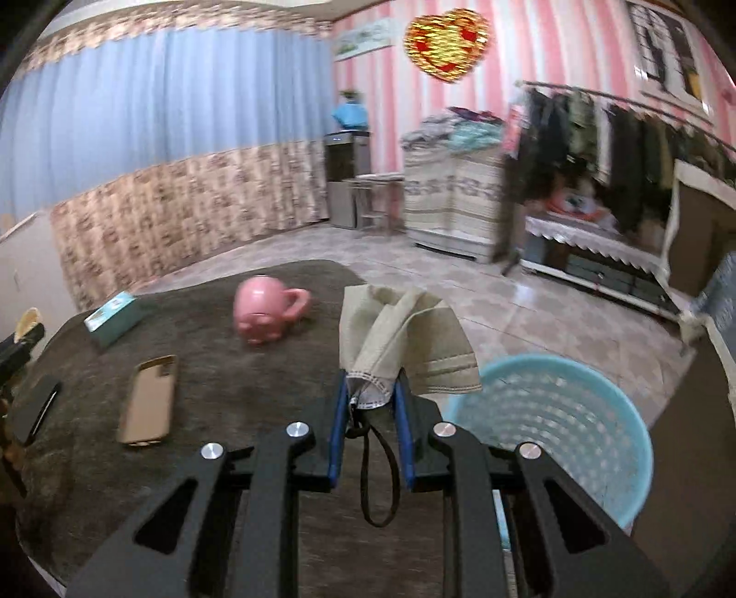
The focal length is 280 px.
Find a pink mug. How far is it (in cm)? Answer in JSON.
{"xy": [267, 313], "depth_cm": 34.0}
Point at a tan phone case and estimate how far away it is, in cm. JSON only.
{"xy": [150, 400], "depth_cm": 25.4}
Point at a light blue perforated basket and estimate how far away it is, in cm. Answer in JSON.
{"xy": [566, 428], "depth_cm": 30.6}
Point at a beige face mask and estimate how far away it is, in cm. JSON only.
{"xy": [400, 341], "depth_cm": 12.0}
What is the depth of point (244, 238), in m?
2.587
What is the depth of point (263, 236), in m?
2.730
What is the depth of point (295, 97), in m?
2.298
